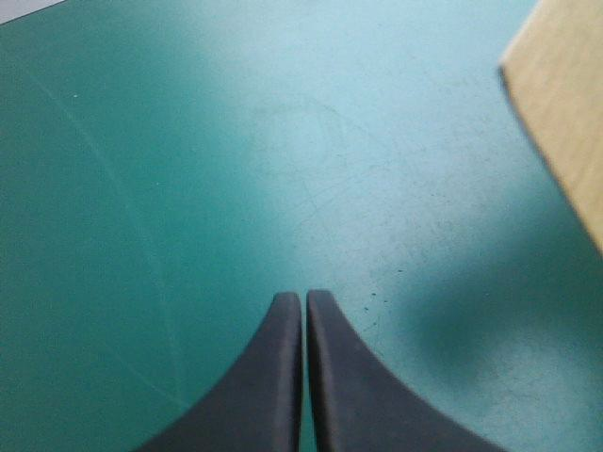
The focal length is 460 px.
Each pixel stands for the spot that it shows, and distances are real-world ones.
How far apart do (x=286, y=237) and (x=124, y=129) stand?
0.591ft

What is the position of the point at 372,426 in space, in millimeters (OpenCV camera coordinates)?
(10, 30, 63)

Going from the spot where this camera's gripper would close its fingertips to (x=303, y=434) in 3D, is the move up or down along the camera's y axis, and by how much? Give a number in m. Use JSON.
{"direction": "down", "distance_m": 0.138}

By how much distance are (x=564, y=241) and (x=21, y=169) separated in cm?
46.2

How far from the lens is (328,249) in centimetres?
38.0

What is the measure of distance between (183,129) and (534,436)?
1.204ft

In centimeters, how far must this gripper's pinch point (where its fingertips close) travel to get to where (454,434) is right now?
6.3

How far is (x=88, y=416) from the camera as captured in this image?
35.2 centimetres

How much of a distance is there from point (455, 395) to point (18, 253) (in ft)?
1.201

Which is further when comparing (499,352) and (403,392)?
(499,352)

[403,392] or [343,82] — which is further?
[343,82]

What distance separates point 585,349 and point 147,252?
346 mm

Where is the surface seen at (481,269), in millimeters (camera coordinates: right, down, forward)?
(145, 53, 369)

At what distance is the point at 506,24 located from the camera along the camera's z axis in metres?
0.435

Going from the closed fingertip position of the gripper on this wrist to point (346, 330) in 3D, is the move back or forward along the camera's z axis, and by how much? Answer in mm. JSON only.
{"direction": "back", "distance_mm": 26}

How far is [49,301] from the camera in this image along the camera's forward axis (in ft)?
1.246

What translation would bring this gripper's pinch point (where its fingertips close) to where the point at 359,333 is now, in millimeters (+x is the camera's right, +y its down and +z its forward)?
(46, 70, 240)

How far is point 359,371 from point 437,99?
37.5cm

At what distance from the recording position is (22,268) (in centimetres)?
39.0

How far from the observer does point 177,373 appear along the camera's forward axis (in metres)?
0.357

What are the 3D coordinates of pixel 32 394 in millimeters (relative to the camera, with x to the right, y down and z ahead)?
(-202, 146, 358)

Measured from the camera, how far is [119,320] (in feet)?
1.219

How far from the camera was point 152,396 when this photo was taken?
35.3cm

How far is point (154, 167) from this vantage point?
41.1 centimetres
